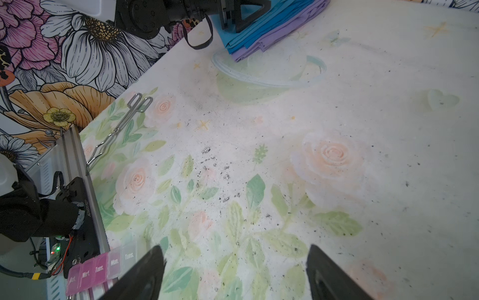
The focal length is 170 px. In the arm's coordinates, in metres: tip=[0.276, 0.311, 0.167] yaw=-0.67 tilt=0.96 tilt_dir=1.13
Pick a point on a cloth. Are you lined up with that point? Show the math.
Cloth: pixel (272, 36)
Going straight down, the gripper lands at: (269, 249)
Error right in the picture ≈ 0.045 m
Error up in the picture ≈ 0.384 m
Picture right, in the arm's axes = (cos(yaw), sin(yaw)) = (cos(-0.67), sin(-0.67)) = (0.784, -0.621)
Picture up, in the arm's axes = (-sin(yaw), cos(yaw)) = (0.621, 0.784)
Move = error right · picture right + error up · picture up = 0.045 · (0.784, -0.621) + 0.384 · (0.621, 0.784) = (0.274, 0.273) m
New position = tip + move = (0.276, 0.311) + (0.274, 0.273) = (0.550, 0.584) m
Length of the move = √(0.274² + 0.273²) = 0.387 m
Lined up (within 0.02 m)? 0.387 ≥ 0.02, so no
